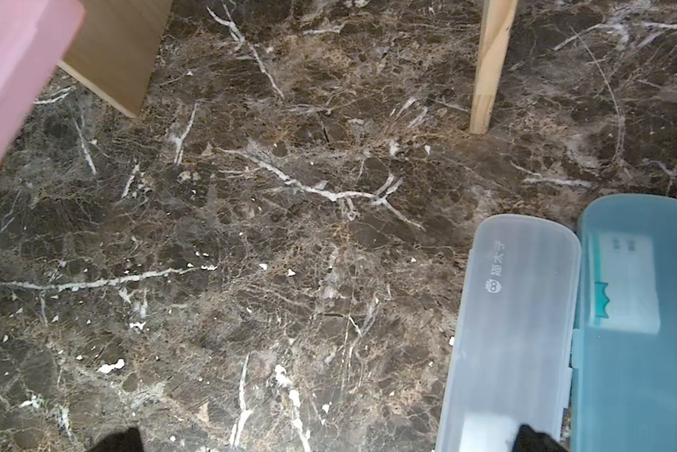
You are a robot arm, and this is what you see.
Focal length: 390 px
Query: With the wrist camera held in place, toward which side should the light blue case at (642,341) be moved to centre it horizontally in the image?
Result: left
Query: Would 10 in of travel straight ahead put the fingertips further forward than the light blue case at (642,341)? True or false?
Result: True
